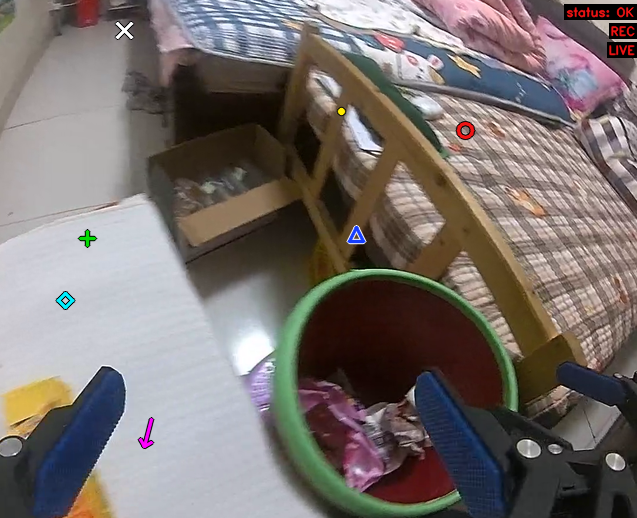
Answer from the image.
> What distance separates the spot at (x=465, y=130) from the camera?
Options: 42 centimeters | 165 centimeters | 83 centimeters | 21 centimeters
83 centimeters
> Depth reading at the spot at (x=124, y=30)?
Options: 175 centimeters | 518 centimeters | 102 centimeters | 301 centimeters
175 centimeters
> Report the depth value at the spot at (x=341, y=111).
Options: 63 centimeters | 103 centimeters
63 centimeters
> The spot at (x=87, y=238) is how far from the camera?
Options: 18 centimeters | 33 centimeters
33 centimeters
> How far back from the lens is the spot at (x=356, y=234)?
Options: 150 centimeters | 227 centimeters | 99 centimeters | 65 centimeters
65 centimeters
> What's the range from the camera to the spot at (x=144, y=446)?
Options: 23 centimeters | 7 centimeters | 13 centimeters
23 centimeters
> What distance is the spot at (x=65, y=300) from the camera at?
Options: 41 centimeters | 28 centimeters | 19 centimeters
28 centimeters
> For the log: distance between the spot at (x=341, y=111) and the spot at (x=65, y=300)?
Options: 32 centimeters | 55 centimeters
55 centimeters
